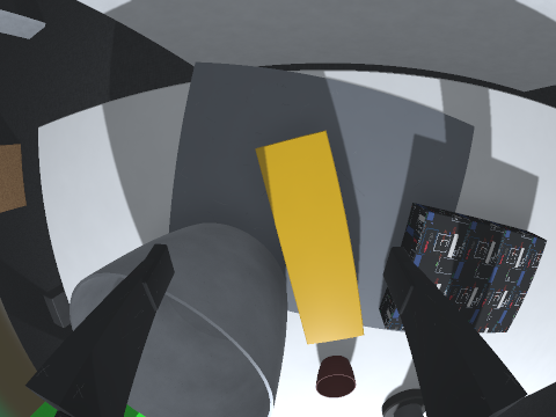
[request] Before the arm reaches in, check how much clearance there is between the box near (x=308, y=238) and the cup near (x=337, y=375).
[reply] 8 centimeters.
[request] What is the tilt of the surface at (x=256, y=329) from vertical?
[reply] 0 deg.
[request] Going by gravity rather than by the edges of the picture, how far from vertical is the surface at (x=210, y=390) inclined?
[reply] 2 deg.
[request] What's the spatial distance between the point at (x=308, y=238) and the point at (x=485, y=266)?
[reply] 22 centimeters.
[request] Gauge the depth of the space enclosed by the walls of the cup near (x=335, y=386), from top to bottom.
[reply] 4 centimeters.
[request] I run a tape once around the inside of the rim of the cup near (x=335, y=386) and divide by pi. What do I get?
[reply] 5 centimeters.
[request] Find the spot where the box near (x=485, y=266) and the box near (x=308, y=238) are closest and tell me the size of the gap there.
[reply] 3 centimeters.
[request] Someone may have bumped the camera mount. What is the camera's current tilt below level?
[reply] 75 deg.
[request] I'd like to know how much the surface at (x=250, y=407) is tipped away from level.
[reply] 90 deg.
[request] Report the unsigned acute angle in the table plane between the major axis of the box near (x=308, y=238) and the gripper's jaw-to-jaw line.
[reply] 75 deg.
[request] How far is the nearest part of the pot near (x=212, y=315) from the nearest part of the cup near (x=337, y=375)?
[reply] 9 centimeters.
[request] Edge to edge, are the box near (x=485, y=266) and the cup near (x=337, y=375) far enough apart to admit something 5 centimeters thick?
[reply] Yes.
